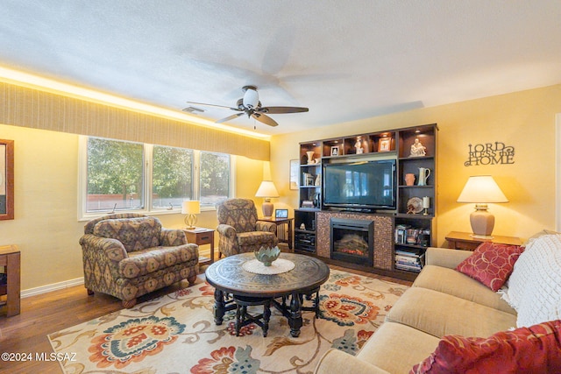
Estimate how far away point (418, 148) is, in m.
3.673
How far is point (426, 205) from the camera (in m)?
3.559
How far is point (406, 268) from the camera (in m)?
3.545
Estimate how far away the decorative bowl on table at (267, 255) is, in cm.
249.6
